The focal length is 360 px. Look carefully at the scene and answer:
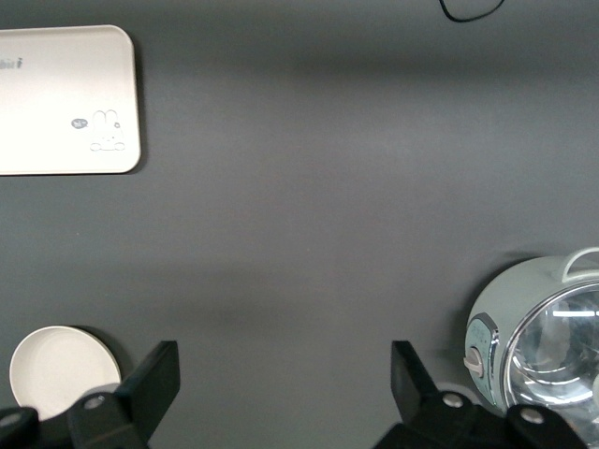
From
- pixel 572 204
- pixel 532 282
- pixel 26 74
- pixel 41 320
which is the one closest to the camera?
pixel 532 282

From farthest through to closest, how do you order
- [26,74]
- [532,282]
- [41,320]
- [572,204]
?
[41,320] → [26,74] → [572,204] → [532,282]

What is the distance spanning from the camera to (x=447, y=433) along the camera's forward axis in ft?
0.30

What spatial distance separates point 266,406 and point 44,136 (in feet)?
1.90

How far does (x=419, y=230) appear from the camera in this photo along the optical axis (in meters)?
0.56

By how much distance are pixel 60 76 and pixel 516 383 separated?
0.84 m

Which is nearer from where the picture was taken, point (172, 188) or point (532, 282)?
point (532, 282)

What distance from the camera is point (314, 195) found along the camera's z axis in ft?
1.84

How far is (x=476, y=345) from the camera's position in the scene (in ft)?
1.59

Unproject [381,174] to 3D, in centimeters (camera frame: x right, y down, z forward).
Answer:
(12.0, -7.8, 54.8)

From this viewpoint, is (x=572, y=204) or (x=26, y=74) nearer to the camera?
(x=572, y=204)

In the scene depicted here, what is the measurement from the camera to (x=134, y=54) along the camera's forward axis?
55.4 centimetres

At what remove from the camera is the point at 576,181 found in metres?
0.53

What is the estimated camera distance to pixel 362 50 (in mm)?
525

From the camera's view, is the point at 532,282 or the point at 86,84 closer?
the point at 532,282

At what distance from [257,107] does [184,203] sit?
0.19m

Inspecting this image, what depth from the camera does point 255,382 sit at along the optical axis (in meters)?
0.61

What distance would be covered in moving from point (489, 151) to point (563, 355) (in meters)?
0.32

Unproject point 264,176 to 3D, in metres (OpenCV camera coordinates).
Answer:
(-0.058, -0.077, 0.563)

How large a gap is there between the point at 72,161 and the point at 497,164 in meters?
0.66

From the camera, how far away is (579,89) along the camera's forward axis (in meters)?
0.51

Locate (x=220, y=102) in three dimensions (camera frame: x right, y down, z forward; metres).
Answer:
(-0.125, -0.189, 0.553)

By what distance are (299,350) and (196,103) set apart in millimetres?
428
